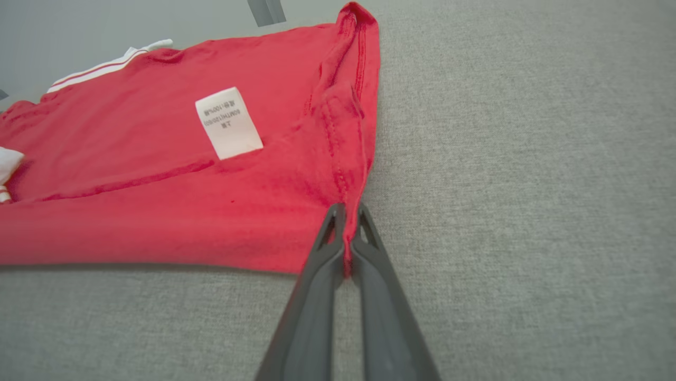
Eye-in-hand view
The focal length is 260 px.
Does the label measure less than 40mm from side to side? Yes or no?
yes
